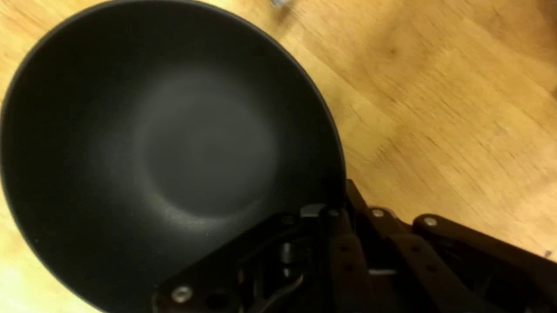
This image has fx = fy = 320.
1. Point to the bowl, then give the depth in meters.
column 204, row 143, 0.193 m
2. I'd like the distance from the camera to pixel column 225, row 148. In meters, please. Reply in plain English.
Pixel column 225, row 148 sits about 0.193 m away.
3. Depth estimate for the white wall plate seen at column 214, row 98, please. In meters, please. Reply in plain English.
I can't find the white wall plate in this picture.
4. How far away does pixel column 244, row 78 sit from the point where this was shot in meters? Reply in plain English.
Estimated at 0.168 m.
